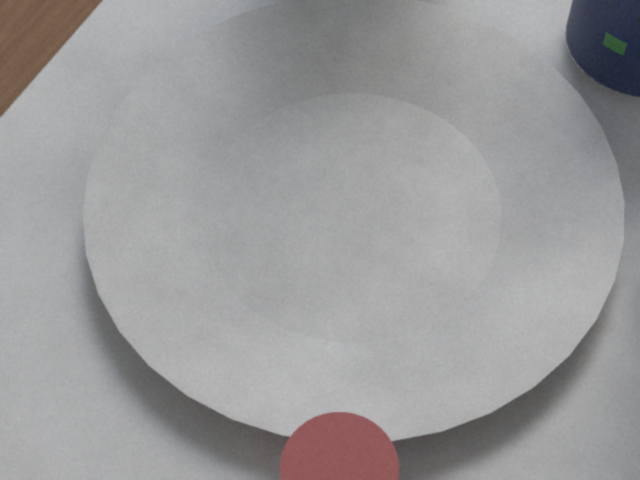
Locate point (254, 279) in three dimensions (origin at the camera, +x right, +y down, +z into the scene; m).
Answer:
(-0.025, 0.015, 0.401)

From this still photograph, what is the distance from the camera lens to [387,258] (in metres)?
0.405

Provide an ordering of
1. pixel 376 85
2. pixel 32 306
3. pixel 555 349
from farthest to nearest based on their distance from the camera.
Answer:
1. pixel 376 85
2. pixel 32 306
3. pixel 555 349

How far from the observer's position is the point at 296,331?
389 mm

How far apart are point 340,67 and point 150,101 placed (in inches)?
3.20

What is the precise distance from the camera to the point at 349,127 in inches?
17.28

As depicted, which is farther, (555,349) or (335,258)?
(335,258)

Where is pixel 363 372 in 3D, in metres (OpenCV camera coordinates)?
(0.015, 0.047, 0.374)

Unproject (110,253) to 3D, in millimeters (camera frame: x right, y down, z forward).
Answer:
(-78, 5, 395)

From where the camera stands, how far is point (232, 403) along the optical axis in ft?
1.183

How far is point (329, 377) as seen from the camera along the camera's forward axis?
37.2 centimetres

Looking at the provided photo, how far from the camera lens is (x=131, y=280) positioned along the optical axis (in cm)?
39.0

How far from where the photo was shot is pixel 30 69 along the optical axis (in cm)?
149.2

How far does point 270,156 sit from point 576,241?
0.126m

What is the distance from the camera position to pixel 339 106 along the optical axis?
445mm

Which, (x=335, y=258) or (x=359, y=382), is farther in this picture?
(x=335, y=258)

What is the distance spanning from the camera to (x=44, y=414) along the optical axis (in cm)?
37.9

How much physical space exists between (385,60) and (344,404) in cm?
15.9

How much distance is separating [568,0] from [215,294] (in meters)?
0.215

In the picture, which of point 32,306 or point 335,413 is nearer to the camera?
point 335,413

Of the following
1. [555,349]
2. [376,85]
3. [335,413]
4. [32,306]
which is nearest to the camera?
[335,413]

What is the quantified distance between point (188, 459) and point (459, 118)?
17.7cm

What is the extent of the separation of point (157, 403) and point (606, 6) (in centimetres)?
22.9
